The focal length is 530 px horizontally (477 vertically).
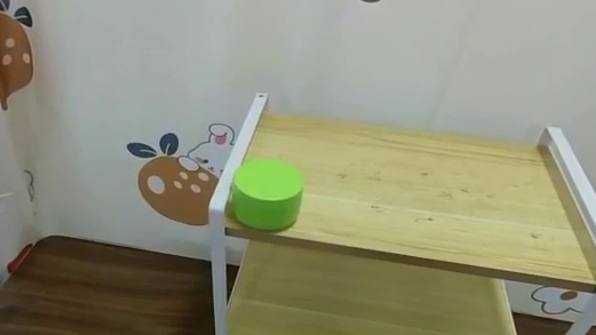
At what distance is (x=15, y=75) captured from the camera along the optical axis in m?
0.665

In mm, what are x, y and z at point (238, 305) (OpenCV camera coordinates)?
(-64, 163, 555)

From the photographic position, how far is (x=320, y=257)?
0.630m

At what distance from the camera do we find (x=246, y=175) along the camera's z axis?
1.350 ft

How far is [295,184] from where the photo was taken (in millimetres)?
404

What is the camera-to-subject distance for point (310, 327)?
53.6 centimetres

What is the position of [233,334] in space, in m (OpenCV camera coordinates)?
(-0.065, 0.187, 0.522)

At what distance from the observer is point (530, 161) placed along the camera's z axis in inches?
20.70

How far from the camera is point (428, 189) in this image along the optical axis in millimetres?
471

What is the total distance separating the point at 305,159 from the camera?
0.489 meters

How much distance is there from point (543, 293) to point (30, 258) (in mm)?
751

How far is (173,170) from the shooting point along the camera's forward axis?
0.681 meters

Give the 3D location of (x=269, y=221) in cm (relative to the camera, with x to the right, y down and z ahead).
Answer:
(-2.2, 4.5, 39.8)
